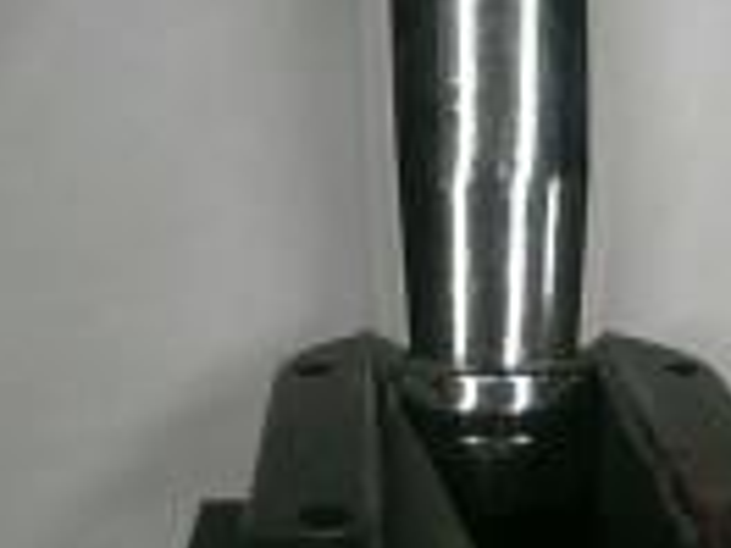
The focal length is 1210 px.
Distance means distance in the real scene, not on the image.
Going straight from the point at (x=174, y=489) to the point at (x=135, y=185) covers three centimetres.
The point at (x=462, y=285) appears at a camera distance of nine centimetres.
Along the camera's viewing axis, the point at (x=96, y=146) is eleven centimetres out.
From the look of it, the point at (x=728, y=517) is seven centimetres from the camera.
The range from the camera to the point at (x=196, y=467) is eleven centimetres.
The estimated depth of the point at (x=174, y=489) from the camera is eleven centimetres.
